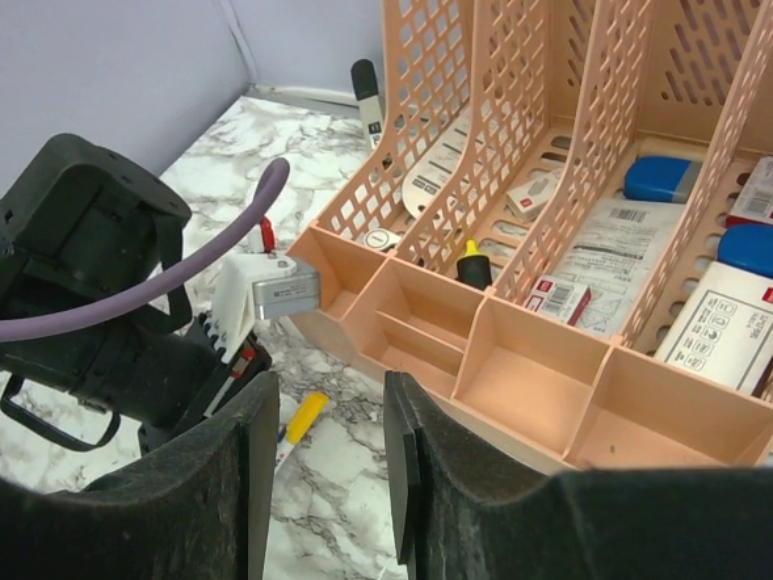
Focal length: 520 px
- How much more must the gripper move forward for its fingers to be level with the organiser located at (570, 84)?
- 14.8 inches.
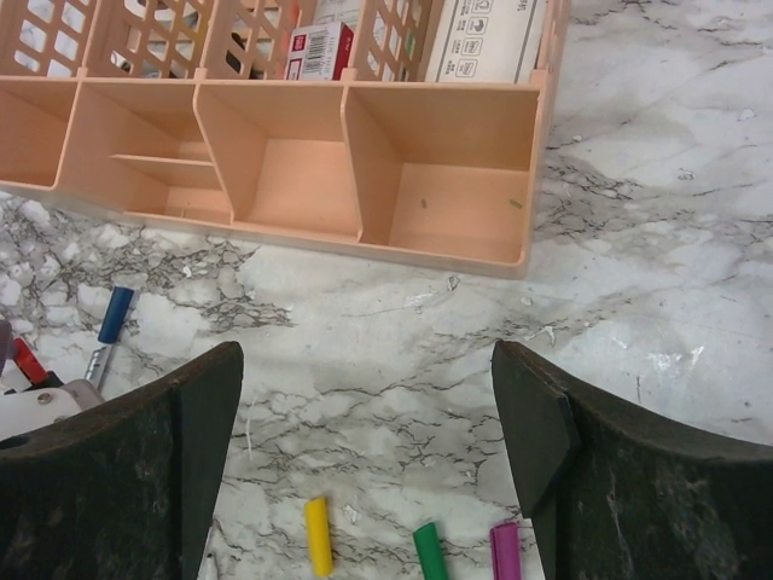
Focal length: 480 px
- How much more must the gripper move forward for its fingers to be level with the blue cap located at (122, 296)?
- 5.1 inches.
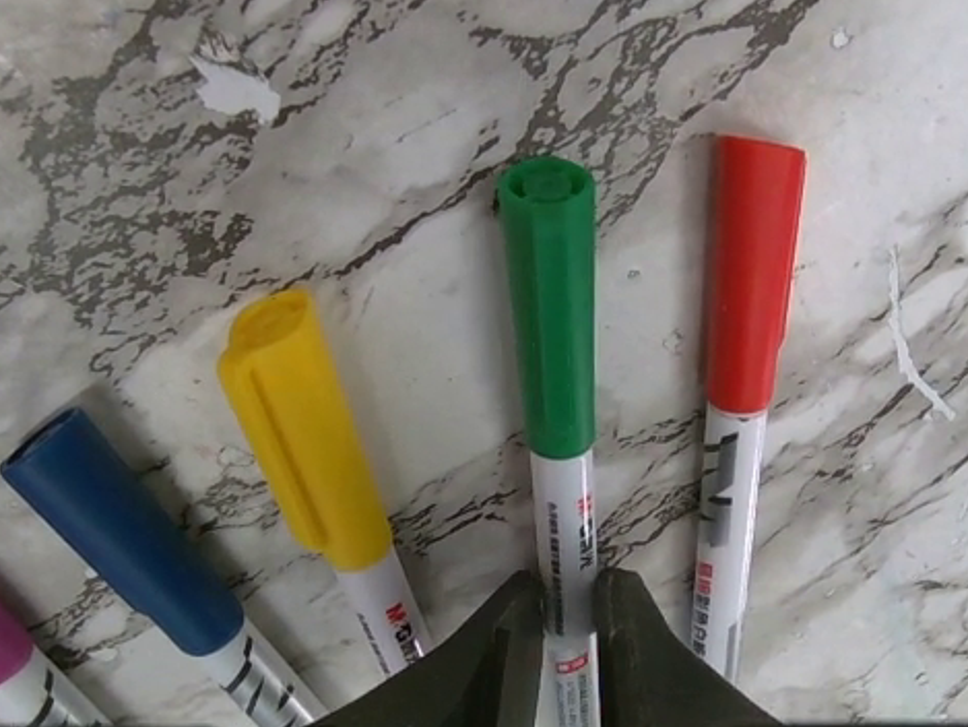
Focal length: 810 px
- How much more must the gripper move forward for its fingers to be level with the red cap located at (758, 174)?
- 0.8 inches.
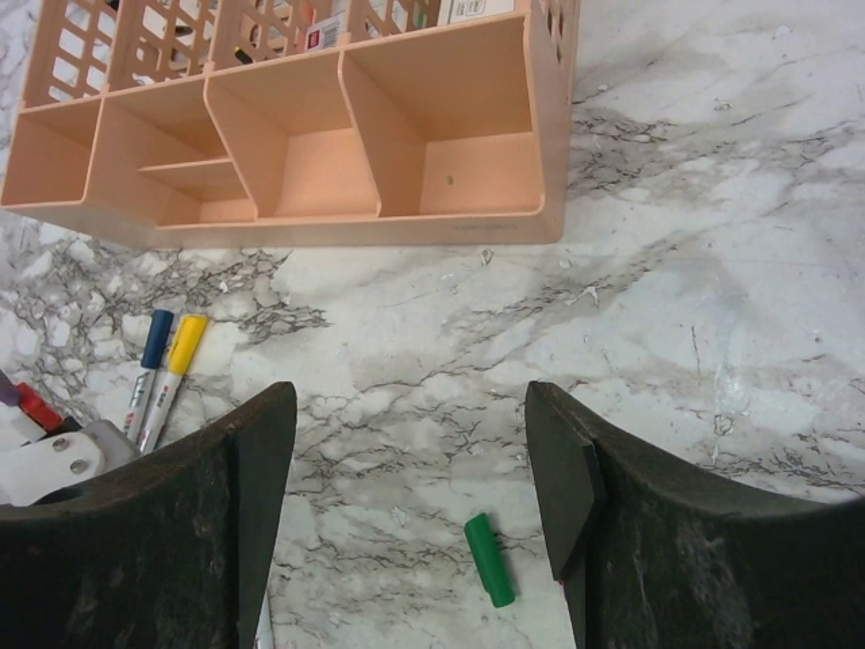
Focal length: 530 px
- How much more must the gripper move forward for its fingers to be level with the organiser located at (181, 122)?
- 8.4 inches.
